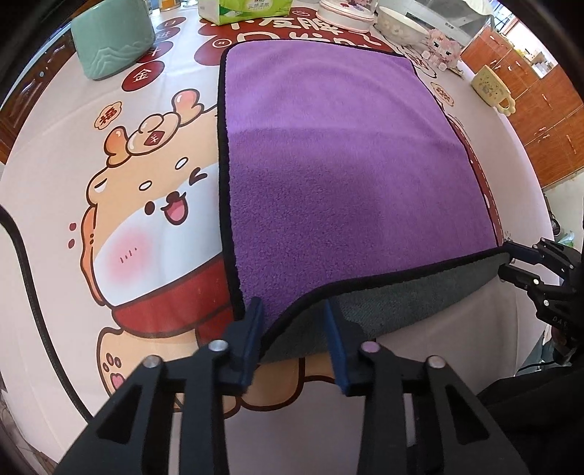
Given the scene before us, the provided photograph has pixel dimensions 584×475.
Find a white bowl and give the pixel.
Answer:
(399, 26)

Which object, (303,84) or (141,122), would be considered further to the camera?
(303,84)

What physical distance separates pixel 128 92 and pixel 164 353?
0.26m

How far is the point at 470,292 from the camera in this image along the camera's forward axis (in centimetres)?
15.6

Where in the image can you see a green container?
[110, 40]

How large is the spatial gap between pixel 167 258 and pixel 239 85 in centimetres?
16.5

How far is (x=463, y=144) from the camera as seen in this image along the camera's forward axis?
0.701ft

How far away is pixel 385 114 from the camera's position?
0.19m

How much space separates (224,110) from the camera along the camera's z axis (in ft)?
0.52

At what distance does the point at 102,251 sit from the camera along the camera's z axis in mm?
123

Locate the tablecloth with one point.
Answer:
[91, 174]

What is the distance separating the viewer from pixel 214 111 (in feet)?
0.53

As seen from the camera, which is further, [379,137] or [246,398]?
[379,137]

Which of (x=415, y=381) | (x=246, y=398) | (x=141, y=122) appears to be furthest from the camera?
(x=141, y=122)

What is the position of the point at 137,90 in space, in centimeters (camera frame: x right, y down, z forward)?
(-16.6, -17.1, 15.5)

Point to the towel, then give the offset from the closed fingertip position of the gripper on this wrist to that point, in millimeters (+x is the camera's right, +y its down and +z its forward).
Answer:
[338, 164], offset (37, -98, 30)

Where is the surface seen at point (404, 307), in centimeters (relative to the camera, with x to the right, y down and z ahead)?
(7.8, 4.1, 13.6)

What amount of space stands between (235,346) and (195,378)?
0.02 metres

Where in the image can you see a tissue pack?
[247, 9]

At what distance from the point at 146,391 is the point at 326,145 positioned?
0.19 m

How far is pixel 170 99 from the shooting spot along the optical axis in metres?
0.16

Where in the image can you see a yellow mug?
(490, 87)

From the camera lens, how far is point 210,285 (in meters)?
0.13
